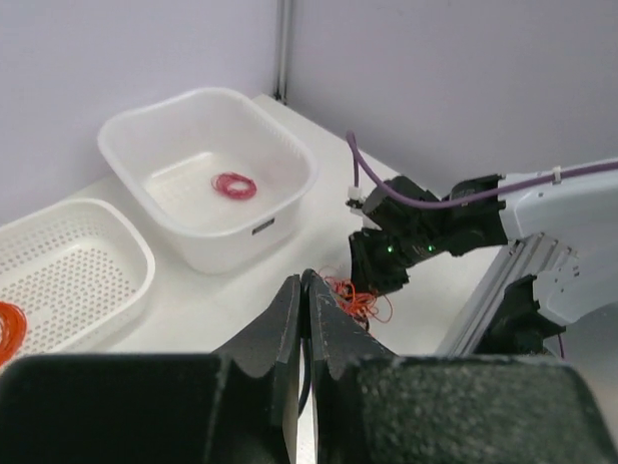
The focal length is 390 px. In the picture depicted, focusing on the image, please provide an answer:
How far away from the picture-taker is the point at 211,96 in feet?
2.564

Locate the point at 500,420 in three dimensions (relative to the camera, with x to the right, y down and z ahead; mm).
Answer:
(15, 15, 30)

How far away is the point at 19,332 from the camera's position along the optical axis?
0.571 metres

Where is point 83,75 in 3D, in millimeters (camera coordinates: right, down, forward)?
(-373, -259, 649)

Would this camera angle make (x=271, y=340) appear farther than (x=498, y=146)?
No

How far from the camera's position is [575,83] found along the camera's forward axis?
25.74 inches

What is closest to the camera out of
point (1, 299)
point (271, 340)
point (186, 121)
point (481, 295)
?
point (271, 340)

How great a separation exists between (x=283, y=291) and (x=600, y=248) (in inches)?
20.24

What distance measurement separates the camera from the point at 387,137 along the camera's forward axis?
3.143ft

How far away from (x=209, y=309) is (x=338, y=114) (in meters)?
0.617

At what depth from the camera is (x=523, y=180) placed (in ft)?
1.400

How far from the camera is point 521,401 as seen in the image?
0.101 ft

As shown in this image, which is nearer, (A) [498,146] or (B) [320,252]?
(B) [320,252]

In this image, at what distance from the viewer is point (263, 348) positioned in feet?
0.263

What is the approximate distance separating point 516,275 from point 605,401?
245mm

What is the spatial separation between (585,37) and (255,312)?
0.680 m

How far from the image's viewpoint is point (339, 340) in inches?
3.34

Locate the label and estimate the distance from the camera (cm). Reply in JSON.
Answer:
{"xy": [262, 227], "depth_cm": 63.4}
